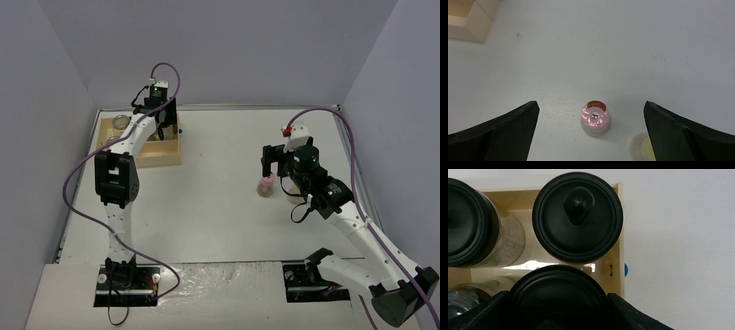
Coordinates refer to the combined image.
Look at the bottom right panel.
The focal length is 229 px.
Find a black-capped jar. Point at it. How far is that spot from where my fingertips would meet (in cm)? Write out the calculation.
Where the fingertips would meet: pixel (558, 296), depth ≈ 14.9 cm
Black-capped jar: pixel (557, 320), depth ≈ 10.9 cm
Ahead = object depth − fingertip depth = 10.9 − 14.9 = -4.0 cm
Right of the fingertips ≈ 0.1 cm
Down from the fingertips ≈ 0.7 cm
Distance = √(ahead² + right² + down²) = √((-4.0)² + 0.1² + 0.7²) = 4.1 cm
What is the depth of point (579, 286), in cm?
11.9
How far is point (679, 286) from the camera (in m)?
0.26
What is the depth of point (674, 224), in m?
0.26
